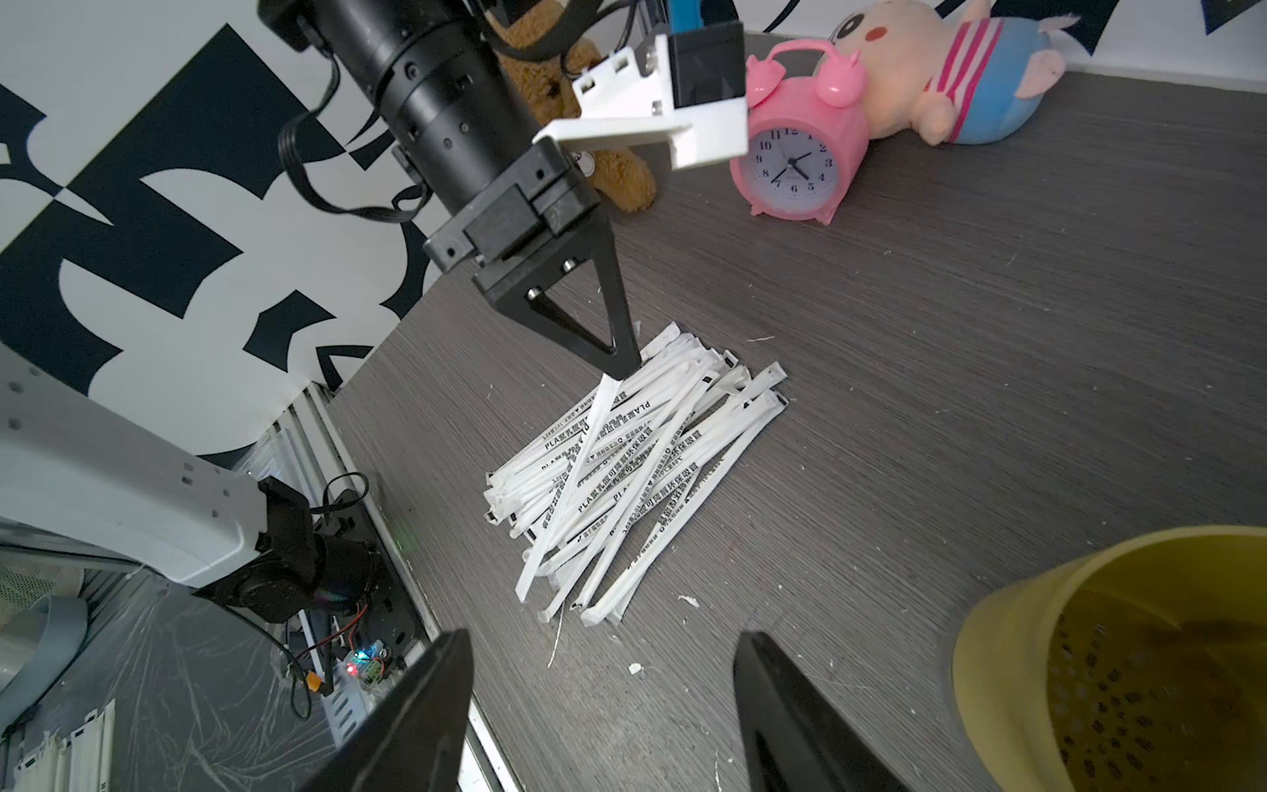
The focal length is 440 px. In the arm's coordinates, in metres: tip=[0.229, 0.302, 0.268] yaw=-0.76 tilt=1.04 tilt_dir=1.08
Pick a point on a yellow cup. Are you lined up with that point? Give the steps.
Yellow cup: pixel (1110, 661)
Spot straight below the gripper: (764, 665)
Offset right in the image ≈ 0.172 m
Offset up in the image ≈ 0.003 m
Image right, in the arm's axes = (cos(yaw), sin(yaw)) = (cos(-0.76), sin(-0.76)) = (0.725, -0.689)
Image up, in the arm's axes = (-sin(yaw), cos(yaw)) = (0.689, 0.725)
Move = offset right * image right + offset up * image up = 0.172 * (0.725, -0.689) + 0.003 * (0.689, 0.725) = (0.127, -0.116) m
New position = tip + move = (0.229, 0.302) + (0.127, -0.116) = (0.356, 0.186) m
Length of the move = sqrt(0.127^2 + (-0.116)^2) = 0.172 m
Lined up (within 0.02 m)? 0.172 >= 0.02, so no
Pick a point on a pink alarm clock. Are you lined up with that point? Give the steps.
Pink alarm clock: pixel (807, 119)
Spot straight below the gripper: (764, 665)
Offset right in the image ≈ 0.097 m
Offset up in the image ≈ 0.335 m
Image right, in the arm's axes = (cos(yaw), sin(yaw)) = (cos(-0.76), sin(-0.76)) = (0.725, -0.689)
Image up, in the arm's axes = (-sin(yaw), cos(yaw)) = (0.689, 0.725)
Move = offset right * image right + offset up * image up = 0.097 * (0.725, -0.689) + 0.335 * (0.689, 0.725) = (0.301, 0.176) m
New position = tip + move = (0.229, 0.302) + (0.301, 0.176) = (0.530, 0.478) m
Length of the move = sqrt(0.301^2 + 0.176^2) = 0.349 m
Lined up (within 0.02 m)? 0.349 >= 0.02, so no
